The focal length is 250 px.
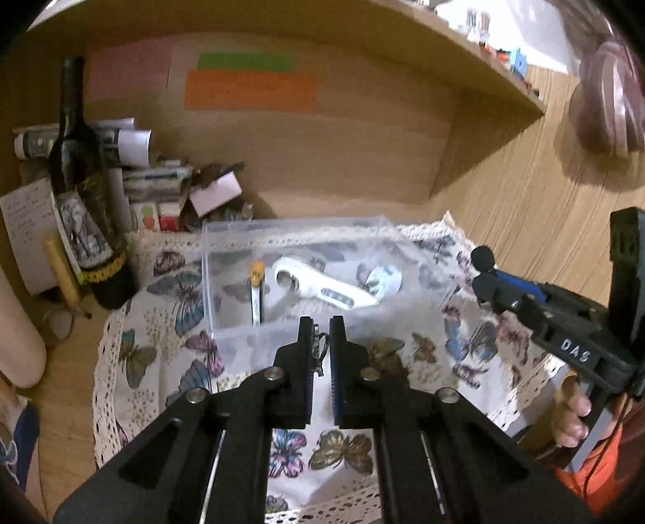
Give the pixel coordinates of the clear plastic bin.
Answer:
(224, 283)

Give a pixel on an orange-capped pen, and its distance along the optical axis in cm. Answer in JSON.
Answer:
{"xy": [257, 291], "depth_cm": 21.4}

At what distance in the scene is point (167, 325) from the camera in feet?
0.759

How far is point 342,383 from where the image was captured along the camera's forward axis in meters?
0.079

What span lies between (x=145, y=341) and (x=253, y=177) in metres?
0.301

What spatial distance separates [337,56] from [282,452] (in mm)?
505

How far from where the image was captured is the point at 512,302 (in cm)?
13.5

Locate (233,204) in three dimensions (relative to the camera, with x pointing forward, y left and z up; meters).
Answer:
(0.366, 0.136, 0.088)

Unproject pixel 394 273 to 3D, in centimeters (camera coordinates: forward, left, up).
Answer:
(31.5, -9.2, -1.4)

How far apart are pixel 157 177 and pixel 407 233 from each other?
439 millimetres

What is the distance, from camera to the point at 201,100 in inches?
11.34

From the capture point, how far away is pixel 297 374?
85 millimetres

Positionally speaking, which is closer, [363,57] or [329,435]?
[329,435]

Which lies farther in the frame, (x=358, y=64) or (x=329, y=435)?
(x=358, y=64)

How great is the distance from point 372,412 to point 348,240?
35.9 cm

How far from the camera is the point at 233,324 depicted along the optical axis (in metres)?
0.255

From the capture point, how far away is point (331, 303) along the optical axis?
0.983ft

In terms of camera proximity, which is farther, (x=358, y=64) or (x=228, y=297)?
(x=358, y=64)

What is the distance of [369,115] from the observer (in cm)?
39.2
